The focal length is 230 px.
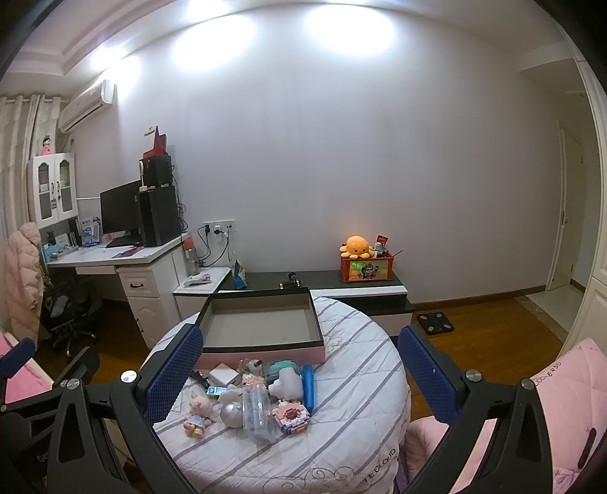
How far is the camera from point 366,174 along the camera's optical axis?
1439mm

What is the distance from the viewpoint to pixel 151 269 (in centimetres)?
114.0

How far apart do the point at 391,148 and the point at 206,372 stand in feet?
5.240

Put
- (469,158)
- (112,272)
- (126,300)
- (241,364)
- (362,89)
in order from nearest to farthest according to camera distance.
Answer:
1. (241,364)
2. (112,272)
3. (362,89)
4. (469,158)
5. (126,300)

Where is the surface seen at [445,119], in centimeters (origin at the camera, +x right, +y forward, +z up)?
(109.7, 125.5, 105.0)

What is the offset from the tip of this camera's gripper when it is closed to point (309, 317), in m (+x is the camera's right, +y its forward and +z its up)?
(0.025, 0.459, -0.107)

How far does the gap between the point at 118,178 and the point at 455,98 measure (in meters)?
2.830

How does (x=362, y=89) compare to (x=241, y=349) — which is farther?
(x=362, y=89)

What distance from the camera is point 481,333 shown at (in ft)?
4.388

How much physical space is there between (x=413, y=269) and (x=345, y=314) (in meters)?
1.299

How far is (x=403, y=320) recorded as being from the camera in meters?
1.336

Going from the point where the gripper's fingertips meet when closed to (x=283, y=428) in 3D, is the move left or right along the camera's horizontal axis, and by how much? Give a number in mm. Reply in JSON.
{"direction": "left", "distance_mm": 24}

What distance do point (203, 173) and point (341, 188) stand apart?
37.85 inches

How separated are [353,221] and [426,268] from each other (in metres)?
0.709

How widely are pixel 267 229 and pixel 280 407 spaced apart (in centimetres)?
135.7

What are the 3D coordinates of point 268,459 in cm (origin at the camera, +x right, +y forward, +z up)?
(-4.3, 23.9, -27.9)

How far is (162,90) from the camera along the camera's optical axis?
1229 mm

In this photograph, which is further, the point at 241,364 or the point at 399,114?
the point at 399,114

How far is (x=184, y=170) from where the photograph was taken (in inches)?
57.26

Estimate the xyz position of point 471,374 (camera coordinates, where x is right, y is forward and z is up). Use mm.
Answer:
(63, 61, -42)

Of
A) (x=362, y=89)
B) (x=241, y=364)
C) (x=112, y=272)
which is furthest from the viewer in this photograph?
(x=362, y=89)

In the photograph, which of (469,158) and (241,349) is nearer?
(241,349)

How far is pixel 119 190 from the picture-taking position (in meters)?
1.342

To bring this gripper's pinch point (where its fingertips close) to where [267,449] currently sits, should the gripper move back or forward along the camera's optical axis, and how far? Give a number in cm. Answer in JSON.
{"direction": "forward", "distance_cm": 12.6}

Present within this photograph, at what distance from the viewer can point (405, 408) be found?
1.022 ft

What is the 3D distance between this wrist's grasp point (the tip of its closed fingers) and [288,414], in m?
0.270

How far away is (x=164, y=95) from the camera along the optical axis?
49.05 inches
